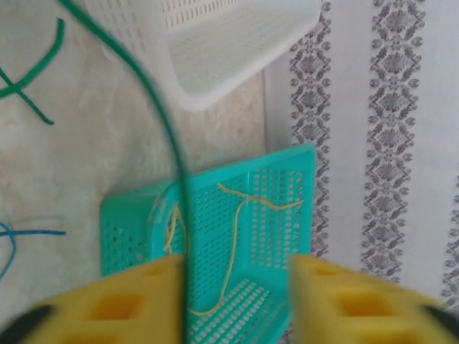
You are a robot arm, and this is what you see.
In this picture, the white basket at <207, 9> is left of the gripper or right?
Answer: left
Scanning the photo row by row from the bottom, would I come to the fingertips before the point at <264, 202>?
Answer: yes
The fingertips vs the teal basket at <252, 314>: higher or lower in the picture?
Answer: higher
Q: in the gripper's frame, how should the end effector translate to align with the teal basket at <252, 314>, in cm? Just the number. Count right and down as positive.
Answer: [2.2, 34.7]
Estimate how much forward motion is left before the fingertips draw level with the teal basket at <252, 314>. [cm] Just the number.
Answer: 24.8
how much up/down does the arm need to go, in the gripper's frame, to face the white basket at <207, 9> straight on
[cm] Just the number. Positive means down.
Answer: -4.4
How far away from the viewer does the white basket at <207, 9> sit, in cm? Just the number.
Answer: 40.6
